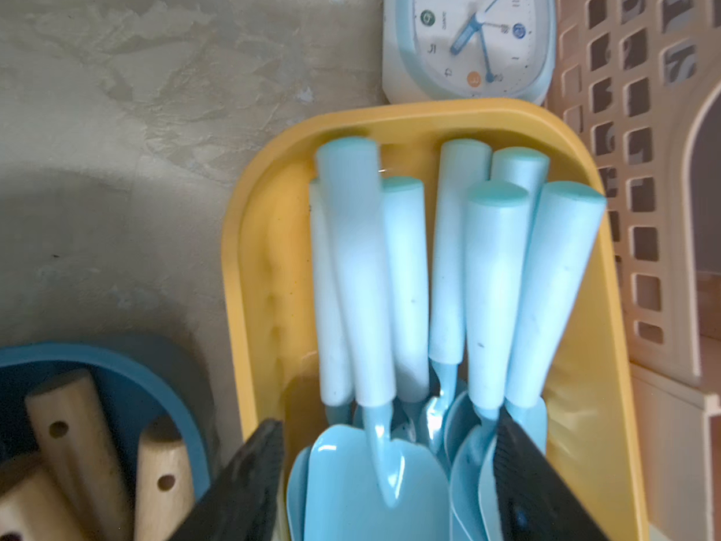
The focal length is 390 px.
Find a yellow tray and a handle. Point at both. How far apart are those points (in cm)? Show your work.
Yellow tray: at (575, 401), depth ≈ 19.6 cm
Handle: at (571, 206), depth ≈ 14.9 cm
Difference in the image plane ≈ 9.4 cm
Depth difference = 19.6 - 14.9 = 4.7 cm
Straight-line distance = √(difference in the image plane² + depth difference²) = √(9.4² + 4.7²) = 10.5 cm
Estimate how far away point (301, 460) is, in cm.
16.7
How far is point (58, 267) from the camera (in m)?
0.175
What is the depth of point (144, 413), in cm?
18.0
